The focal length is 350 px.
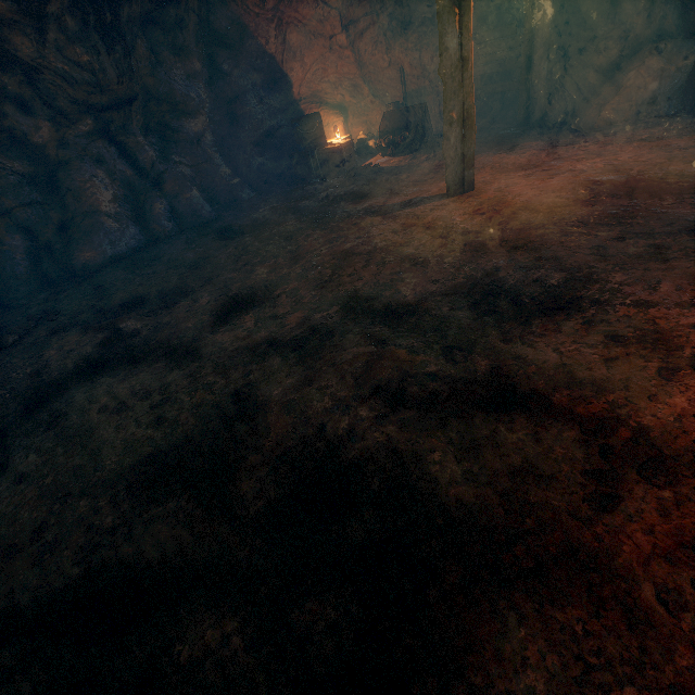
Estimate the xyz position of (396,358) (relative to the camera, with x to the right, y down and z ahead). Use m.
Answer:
(0.48, 0.11, 3.40)

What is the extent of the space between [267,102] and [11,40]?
7795 mm

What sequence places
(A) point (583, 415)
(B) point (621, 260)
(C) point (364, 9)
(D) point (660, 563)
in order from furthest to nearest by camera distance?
(C) point (364, 9)
(B) point (621, 260)
(A) point (583, 415)
(D) point (660, 563)

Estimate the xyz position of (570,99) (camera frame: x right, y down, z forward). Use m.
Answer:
(6.22, -6.92, 9.69)

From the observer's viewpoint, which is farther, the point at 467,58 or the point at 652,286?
the point at 467,58

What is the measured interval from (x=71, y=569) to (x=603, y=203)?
7394mm

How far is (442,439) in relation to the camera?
2.62m

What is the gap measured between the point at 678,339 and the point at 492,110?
44.6 ft

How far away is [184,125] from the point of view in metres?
10.5

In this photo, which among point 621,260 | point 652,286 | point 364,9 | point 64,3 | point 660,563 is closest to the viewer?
point 660,563

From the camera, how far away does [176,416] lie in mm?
3580

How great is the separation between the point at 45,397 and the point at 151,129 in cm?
918

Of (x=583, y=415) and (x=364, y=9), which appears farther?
(x=364, y=9)

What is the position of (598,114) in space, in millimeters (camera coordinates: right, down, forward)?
(6262, -5802, 8656)

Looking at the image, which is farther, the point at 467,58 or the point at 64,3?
the point at 64,3

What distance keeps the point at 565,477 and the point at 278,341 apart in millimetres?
3173

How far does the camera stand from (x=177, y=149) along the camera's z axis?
10.7 m

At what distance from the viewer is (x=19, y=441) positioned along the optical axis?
3852mm

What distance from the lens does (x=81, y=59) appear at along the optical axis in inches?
287

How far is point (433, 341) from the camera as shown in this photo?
357 centimetres

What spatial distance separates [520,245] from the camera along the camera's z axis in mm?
4758

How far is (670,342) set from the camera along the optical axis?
2.86m

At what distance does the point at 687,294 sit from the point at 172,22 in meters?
12.5
